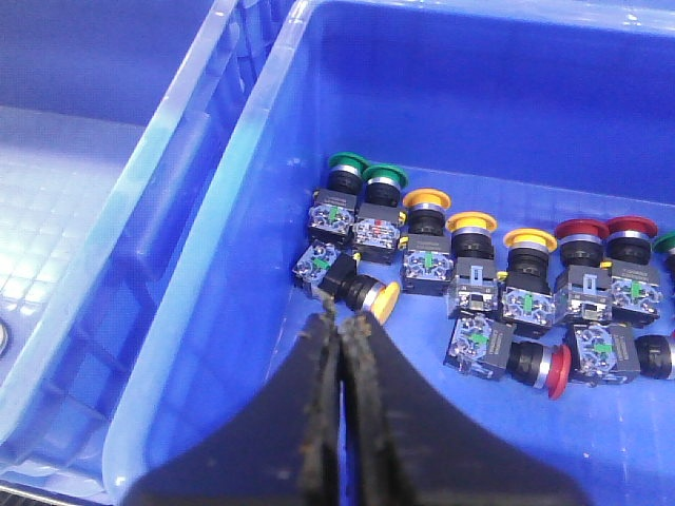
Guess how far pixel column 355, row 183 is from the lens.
42.5 centimetres

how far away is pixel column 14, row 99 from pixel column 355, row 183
34.8 centimetres

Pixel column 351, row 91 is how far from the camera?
40.4 centimetres

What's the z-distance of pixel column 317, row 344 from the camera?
10.2 centimetres

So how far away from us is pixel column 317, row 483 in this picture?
5.9 centimetres

